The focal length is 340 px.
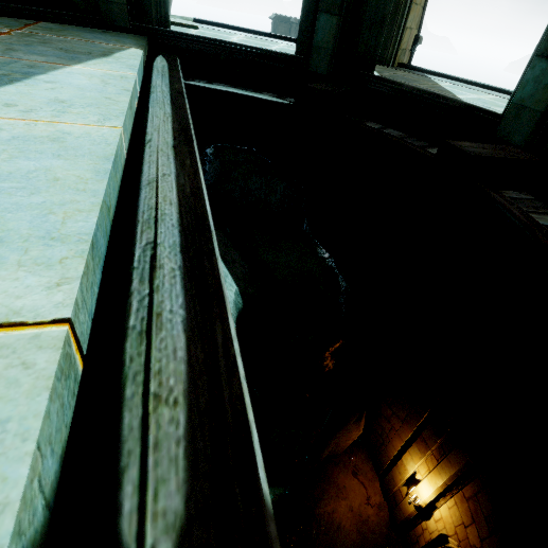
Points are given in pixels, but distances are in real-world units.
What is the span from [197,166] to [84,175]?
82 centimetres

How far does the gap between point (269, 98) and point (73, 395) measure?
535 cm

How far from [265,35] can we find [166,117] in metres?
7.32

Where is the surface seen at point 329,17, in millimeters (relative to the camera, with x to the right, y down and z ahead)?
(808, -3700, 4981)

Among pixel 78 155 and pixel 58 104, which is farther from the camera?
pixel 58 104

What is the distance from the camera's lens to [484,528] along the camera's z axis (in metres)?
7.54

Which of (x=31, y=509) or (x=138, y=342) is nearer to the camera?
(x=31, y=509)

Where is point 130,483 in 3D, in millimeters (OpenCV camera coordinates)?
(-324, 478, 773)

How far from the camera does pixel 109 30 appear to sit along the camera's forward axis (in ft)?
17.7

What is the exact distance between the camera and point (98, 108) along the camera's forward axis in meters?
2.33

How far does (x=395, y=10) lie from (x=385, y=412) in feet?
36.2

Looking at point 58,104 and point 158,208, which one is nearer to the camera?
point 158,208

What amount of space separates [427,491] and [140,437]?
11523 millimetres

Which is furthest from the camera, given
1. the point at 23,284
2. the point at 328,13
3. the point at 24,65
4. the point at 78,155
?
the point at 328,13

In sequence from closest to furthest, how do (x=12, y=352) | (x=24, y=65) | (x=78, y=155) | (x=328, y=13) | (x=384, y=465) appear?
(x=12, y=352) → (x=78, y=155) → (x=24, y=65) → (x=328, y=13) → (x=384, y=465)

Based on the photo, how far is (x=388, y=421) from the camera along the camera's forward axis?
11.1 meters

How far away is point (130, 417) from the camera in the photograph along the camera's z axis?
895mm

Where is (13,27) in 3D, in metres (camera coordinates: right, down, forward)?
(-3.11, -2.95, 4.30)

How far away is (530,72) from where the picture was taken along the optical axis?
3.28 metres

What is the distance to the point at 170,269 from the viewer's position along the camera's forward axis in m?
1.39

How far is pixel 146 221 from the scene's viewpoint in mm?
1651

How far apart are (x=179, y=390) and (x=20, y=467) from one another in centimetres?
40

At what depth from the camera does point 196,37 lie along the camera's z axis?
5740mm
